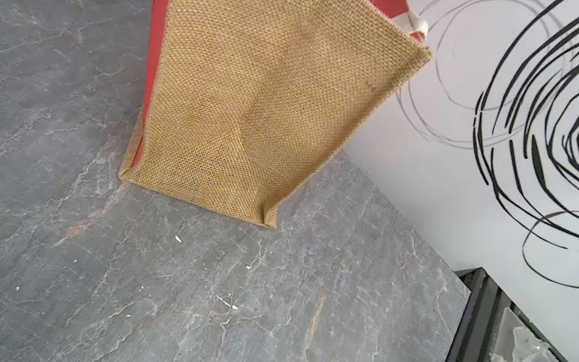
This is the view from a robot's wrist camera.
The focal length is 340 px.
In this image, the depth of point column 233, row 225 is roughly 392 mm.
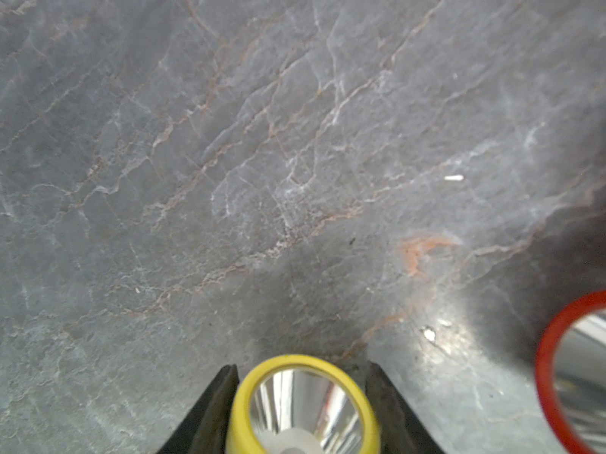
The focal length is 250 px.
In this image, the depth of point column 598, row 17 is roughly 76 mm.
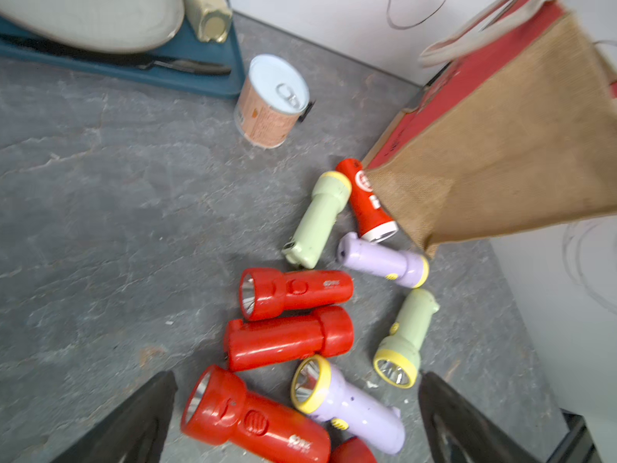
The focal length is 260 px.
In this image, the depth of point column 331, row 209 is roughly 309 mm.
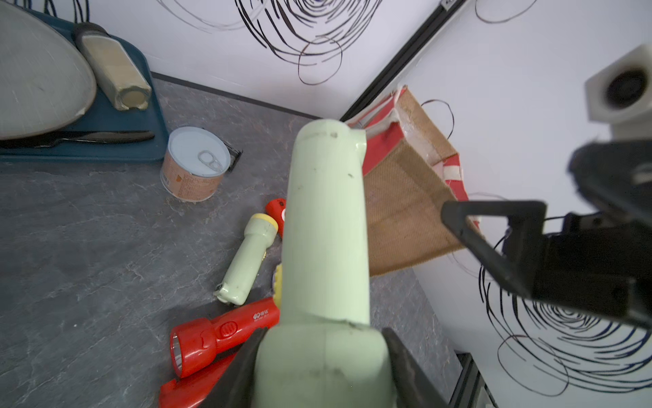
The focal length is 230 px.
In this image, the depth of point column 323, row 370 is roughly 62 mm.
